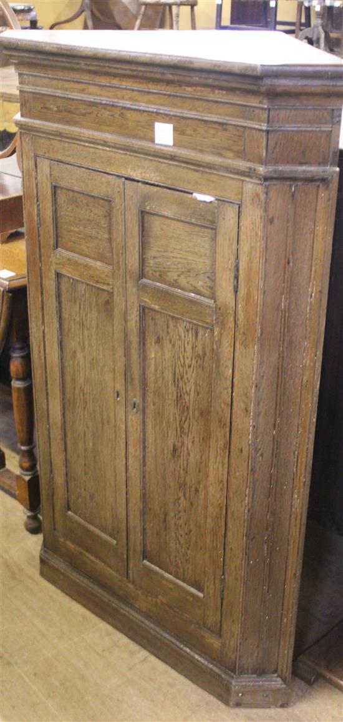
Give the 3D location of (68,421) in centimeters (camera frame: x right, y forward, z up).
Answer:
(-28, 211, -16)

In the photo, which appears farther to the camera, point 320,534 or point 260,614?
point 320,534

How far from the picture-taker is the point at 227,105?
1424 mm

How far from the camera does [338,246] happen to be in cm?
217

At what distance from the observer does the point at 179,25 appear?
8.54 metres

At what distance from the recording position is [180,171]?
61.7 inches

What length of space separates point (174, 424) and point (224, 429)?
0.55 ft

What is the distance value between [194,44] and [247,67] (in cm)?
46

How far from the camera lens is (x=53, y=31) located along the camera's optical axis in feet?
6.51

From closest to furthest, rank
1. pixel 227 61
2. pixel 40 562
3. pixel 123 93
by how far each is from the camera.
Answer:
pixel 227 61 < pixel 123 93 < pixel 40 562

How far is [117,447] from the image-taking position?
1983 millimetres

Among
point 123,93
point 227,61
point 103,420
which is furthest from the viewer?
point 103,420

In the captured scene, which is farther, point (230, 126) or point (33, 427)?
point (33, 427)

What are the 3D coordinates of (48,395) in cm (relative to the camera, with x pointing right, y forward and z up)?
(-34, 213, -10)

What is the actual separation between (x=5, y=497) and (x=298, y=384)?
1537 millimetres

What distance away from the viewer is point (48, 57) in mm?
1706

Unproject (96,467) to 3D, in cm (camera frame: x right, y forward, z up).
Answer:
(-20, 208, -28)

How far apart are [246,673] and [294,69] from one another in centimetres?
137

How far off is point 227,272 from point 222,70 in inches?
15.0

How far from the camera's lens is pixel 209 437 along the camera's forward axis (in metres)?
1.74

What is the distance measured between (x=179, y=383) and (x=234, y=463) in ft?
0.72

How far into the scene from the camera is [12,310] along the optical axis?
7.55 feet

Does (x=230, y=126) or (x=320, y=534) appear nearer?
(x=230, y=126)
